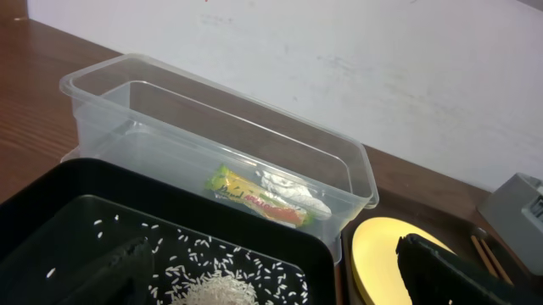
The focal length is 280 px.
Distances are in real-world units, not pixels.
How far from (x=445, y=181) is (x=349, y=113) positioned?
270 mm

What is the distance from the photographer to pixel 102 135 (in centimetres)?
26.5

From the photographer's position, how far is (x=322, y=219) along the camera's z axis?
0.28 m

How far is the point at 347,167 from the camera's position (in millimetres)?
358

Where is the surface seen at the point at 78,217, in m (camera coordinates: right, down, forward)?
(-0.178, 0.059, 0.248)

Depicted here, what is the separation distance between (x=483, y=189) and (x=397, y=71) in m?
0.38

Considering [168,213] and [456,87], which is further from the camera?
[456,87]

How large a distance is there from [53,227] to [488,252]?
0.58m

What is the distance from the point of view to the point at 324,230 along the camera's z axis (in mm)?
287

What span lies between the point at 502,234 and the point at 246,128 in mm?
507

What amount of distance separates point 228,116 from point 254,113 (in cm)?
3.5

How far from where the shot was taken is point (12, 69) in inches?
15.81

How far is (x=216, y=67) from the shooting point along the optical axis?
57.1 cm

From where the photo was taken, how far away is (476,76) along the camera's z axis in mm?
533

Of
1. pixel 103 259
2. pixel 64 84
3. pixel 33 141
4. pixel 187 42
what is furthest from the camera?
pixel 187 42

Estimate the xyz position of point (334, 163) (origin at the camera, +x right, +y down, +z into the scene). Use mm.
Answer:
(83, 15, 375)

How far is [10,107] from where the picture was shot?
0.34 m

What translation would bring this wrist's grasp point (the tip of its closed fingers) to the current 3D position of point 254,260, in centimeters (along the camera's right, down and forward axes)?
(-1.9, 7.5, 18.2)

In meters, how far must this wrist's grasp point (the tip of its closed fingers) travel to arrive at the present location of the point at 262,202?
0.18

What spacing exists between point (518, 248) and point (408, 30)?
0.43m

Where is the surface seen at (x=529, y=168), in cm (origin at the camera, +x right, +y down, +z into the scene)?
(58.2, 3.5, 62.2)

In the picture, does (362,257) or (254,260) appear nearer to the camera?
(254,260)

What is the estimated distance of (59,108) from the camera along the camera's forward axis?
14.44 inches

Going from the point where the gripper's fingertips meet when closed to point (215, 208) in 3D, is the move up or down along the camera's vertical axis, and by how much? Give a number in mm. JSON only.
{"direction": "down", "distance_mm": 21}

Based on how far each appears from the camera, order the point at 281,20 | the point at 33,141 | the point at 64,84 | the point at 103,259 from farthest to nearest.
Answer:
1. the point at 281,20
2. the point at 33,141
3. the point at 64,84
4. the point at 103,259

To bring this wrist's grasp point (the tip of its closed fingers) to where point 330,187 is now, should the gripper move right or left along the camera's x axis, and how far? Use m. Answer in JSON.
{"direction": "right", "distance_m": 0.053}
